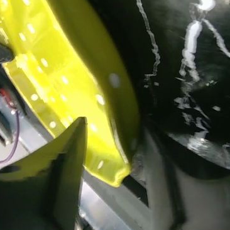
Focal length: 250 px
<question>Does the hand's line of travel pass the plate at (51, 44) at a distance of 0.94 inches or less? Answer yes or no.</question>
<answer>no</answer>
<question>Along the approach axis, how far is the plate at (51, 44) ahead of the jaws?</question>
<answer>2.1 inches</answer>
